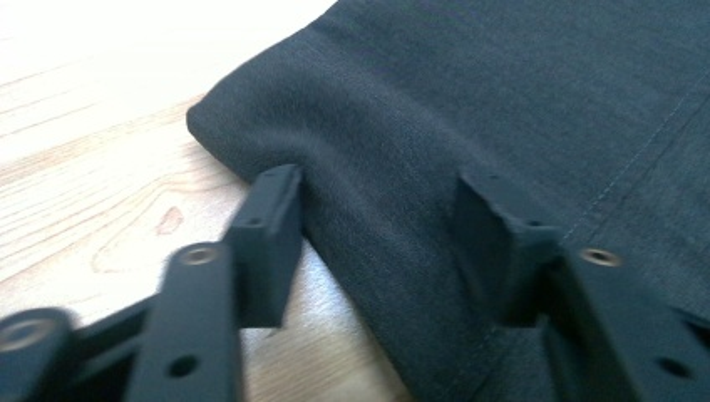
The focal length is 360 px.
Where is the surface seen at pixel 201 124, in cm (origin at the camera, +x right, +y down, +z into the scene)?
(-4.5, -2.2, 10.6)

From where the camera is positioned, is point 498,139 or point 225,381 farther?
point 498,139

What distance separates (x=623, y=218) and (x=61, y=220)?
0.164 meters

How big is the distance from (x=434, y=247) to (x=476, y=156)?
3.1 centimetres

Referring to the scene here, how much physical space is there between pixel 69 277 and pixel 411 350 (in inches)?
3.84

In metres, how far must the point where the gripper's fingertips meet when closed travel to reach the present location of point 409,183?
0.013

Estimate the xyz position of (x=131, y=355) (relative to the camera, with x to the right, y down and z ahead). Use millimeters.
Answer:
(-37, 25, 59)

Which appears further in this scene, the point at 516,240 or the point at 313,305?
the point at 313,305

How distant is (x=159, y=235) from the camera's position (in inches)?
4.29

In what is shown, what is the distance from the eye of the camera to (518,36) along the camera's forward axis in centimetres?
13.1

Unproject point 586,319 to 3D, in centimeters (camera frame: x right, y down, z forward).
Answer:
(3.7, 1.9, 5.8)

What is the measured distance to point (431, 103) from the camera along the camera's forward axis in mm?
116

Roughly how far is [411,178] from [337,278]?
0.112 feet

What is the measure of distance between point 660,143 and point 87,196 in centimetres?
17.6

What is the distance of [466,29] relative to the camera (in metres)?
0.131

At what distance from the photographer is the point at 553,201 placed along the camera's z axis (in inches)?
4.03

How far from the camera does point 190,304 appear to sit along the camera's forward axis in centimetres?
5.9

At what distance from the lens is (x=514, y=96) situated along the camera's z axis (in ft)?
0.388

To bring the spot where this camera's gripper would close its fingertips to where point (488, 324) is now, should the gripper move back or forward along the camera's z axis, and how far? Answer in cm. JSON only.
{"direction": "back", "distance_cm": 2.4}

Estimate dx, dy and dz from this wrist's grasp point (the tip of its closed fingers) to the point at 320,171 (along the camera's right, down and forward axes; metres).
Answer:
(-0.019, -0.010, -0.010)

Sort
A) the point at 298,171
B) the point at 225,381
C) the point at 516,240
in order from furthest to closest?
1. the point at 298,171
2. the point at 516,240
3. the point at 225,381

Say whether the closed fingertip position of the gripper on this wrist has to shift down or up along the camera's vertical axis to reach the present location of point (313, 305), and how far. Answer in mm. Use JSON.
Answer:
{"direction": "down", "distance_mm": 28}

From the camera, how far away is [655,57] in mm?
131

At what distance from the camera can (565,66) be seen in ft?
0.409

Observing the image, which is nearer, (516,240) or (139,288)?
(516,240)

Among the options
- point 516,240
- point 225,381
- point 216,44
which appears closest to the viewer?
point 225,381

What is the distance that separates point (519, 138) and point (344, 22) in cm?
7.2
